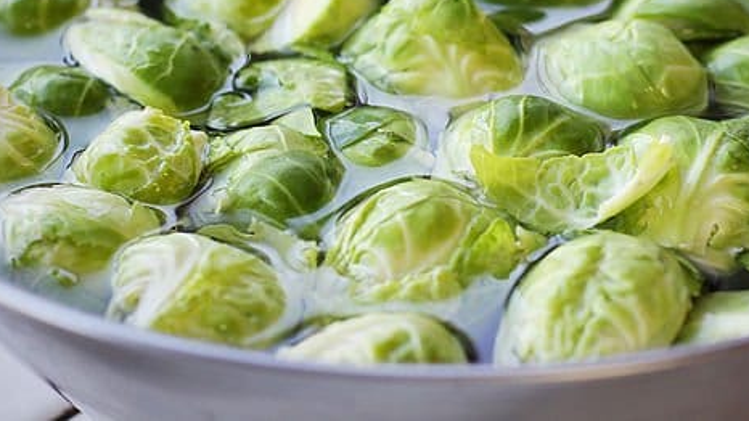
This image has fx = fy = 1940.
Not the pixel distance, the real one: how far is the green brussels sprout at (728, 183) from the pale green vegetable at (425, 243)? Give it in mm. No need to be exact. 58
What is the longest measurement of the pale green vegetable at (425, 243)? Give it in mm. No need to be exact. 38
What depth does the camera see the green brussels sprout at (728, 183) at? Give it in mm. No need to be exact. 360
